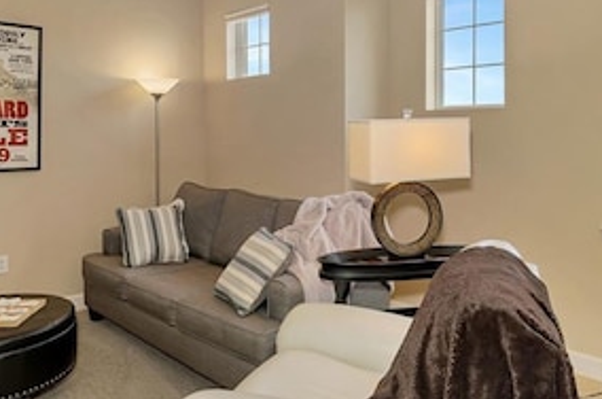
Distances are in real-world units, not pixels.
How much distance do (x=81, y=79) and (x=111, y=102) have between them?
280 mm

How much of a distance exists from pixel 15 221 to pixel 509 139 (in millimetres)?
3253

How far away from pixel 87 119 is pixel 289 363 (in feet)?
9.34

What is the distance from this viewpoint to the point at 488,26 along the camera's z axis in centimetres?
344

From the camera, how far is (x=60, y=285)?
4.23 m

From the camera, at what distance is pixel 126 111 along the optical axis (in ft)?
14.5

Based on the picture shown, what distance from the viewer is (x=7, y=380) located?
255 cm

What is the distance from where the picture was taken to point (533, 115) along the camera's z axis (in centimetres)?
322

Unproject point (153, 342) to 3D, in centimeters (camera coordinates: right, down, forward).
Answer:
(-83, 78, 336)

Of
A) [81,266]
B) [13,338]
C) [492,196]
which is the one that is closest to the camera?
[13,338]

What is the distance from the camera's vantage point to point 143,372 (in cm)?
323

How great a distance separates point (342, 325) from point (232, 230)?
157 cm

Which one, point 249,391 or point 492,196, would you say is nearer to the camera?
point 249,391

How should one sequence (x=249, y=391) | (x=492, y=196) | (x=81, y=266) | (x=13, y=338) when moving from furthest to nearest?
(x=81, y=266), (x=492, y=196), (x=13, y=338), (x=249, y=391)

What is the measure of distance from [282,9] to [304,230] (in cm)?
180

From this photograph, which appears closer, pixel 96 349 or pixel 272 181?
pixel 96 349

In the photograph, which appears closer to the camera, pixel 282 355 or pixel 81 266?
pixel 282 355

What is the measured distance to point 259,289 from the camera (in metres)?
2.78

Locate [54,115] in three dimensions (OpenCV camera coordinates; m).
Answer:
(-1.75, -0.61, 4.06)

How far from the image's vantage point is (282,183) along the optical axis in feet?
13.8

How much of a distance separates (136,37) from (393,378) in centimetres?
369

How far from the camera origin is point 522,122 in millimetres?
3272

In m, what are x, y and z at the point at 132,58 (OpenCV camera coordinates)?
(-1.32, -1.11, 4.41)
